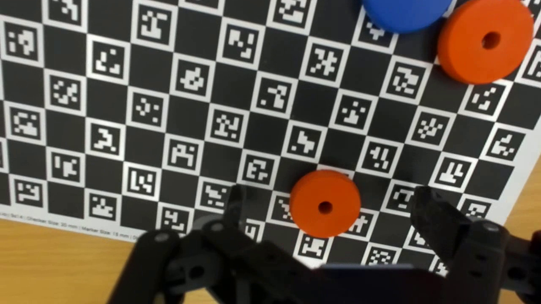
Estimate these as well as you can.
Distance, the checkered board at (236, 89) to the orange disc at (325, 222)?
=> 81 millimeters
Find the distance between the checkered board and the camera.
=> 150 millimeters
How wide does the hand have to open to take the orange disc?
=> 36 millimeters
From the camera, how far is the orange disc?
=> 160 millimeters
